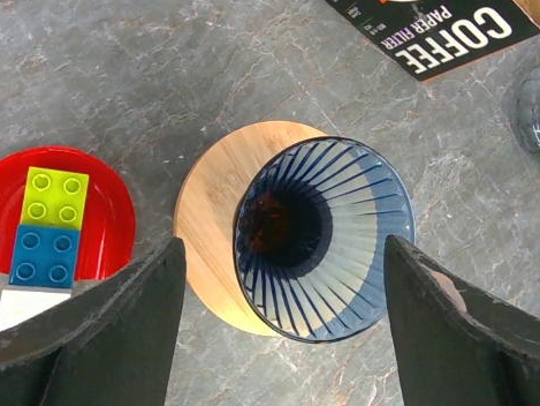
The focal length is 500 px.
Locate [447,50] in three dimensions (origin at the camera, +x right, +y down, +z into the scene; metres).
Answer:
(0.133, -0.115, 0.365)

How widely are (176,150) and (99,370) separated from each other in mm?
282

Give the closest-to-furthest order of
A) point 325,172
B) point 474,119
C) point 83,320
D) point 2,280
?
point 83,320
point 325,172
point 2,280
point 474,119

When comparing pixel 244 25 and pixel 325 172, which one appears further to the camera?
pixel 244 25

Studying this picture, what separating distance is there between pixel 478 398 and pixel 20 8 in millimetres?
349

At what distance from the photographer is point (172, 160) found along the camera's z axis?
35.3 centimetres

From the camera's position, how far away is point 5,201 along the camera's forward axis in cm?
29.6

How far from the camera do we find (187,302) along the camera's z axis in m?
0.355

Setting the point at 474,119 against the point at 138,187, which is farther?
the point at 474,119

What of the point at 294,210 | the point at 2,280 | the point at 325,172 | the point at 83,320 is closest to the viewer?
the point at 83,320

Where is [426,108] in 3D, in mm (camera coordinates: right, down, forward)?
(138, -83, 429)

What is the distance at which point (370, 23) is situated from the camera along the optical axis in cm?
38.8

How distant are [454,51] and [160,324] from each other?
32.5cm

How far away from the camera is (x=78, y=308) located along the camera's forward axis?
0.305 feet

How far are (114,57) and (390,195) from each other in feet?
0.700

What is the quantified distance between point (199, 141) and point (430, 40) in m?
0.187

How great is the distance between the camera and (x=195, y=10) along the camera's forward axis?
36.0cm

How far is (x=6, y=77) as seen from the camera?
31.8cm

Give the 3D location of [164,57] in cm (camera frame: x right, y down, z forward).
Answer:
(-7.5, -10.4, 35.2)

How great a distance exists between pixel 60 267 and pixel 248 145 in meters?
0.120

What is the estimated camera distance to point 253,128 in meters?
0.274

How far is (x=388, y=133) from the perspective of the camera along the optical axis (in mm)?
415

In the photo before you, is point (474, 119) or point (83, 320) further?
point (474, 119)
